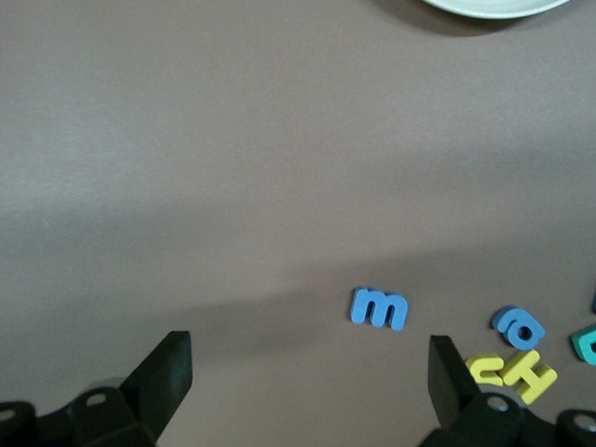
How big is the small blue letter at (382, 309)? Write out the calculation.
True span ≈ 3.7 cm
Edge pixels: (351, 304), (406, 313)
Span in pixels = √((406 − 351)² + (313 − 304)²) = 56 px
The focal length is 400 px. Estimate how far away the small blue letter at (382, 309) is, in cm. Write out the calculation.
Depth = focal length × true span / span in pixels = 400 × 3.7 / 56 = 26.4 cm
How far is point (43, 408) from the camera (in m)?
0.263
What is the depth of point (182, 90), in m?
0.254
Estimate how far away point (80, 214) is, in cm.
25.6
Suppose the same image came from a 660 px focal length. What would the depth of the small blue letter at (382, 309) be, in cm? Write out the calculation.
Depth = focal length × true span / span in pixels = 660 × 3.7 / 56 = 43.6 cm
